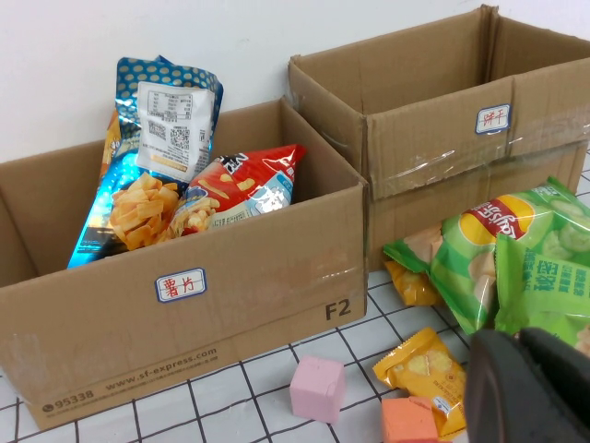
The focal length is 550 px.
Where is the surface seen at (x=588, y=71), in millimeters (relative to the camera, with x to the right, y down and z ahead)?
(280, -149, 528)

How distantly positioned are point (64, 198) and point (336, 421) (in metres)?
0.35

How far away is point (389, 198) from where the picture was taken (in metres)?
0.53

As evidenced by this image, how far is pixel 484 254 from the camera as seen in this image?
1.549ft

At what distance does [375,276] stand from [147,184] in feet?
0.82

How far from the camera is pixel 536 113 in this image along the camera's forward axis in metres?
0.54

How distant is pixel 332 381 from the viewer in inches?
17.44

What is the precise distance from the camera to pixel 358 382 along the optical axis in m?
0.48

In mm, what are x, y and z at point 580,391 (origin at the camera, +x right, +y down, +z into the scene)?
(45, 25, 87)

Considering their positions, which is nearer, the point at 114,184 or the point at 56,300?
the point at 56,300

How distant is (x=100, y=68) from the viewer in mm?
560

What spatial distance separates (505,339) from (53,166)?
538 mm

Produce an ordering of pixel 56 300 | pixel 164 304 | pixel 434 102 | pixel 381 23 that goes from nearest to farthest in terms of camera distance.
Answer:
pixel 56 300 → pixel 164 304 → pixel 434 102 → pixel 381 23

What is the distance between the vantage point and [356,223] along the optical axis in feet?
1.53

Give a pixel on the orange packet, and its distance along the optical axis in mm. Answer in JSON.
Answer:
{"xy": [429, 374], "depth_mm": 446}

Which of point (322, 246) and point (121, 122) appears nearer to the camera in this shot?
point (322, 246)

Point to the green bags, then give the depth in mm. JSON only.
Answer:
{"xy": [516, 259], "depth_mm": 451}

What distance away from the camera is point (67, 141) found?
0.59m
